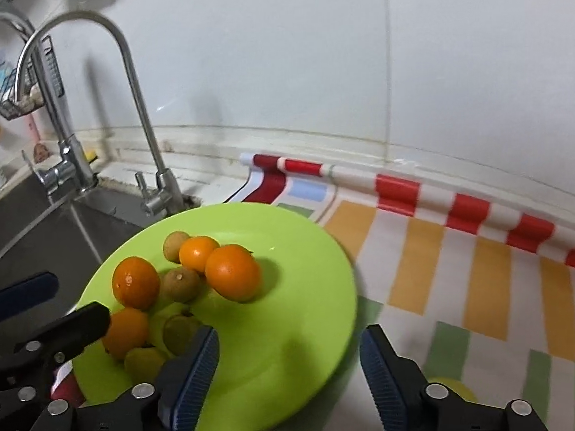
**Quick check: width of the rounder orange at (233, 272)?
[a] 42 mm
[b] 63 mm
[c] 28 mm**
[a] 42 mm

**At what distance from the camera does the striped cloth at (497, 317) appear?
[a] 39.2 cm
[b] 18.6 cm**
[b] 18.6 cm

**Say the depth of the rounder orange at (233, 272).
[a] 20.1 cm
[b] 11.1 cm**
[a] 20.1 cm

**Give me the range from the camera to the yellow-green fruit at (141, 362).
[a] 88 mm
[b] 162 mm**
[b] 162 mm

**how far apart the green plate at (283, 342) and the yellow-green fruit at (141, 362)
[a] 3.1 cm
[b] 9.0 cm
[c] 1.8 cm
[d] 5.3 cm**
[b] 9.0 cm

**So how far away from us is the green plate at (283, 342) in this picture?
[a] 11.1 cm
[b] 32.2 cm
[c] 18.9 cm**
[c] 18.9 cm

